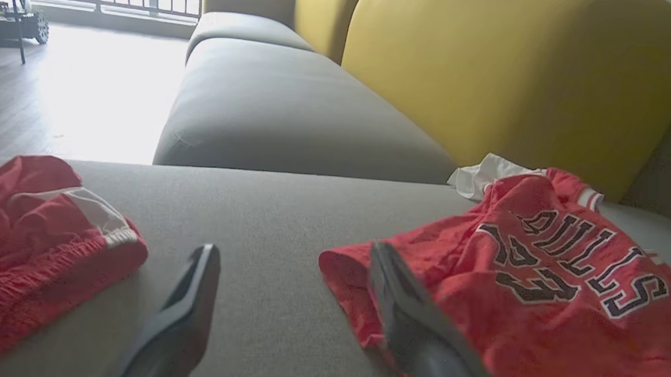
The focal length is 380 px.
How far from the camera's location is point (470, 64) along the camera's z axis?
2.682 ft

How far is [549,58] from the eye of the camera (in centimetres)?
66.6

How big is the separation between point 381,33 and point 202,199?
1.029 meters

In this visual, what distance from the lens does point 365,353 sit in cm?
24.8

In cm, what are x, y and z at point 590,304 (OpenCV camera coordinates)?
(19.8, 9.1, 31.5)

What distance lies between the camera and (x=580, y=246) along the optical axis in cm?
38.3

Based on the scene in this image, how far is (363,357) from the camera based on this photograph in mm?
244

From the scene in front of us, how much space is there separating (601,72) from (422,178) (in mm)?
327

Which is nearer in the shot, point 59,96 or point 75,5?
point 59,96

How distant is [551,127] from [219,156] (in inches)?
22.35

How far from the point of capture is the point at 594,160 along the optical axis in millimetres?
729

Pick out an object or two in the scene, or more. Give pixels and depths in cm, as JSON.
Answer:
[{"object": "yellow backrest", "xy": [518, 65], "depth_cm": 70.3}]

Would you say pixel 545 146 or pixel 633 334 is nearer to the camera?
pixel 633 334

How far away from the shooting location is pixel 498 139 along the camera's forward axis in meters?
0.739

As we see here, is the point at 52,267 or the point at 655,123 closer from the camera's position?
the point at 52,267

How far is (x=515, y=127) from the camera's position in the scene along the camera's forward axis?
2.341 feet

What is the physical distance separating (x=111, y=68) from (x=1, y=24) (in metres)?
0.740

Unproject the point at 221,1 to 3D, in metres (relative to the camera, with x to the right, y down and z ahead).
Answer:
(-0.736, -1.216, 2.417)
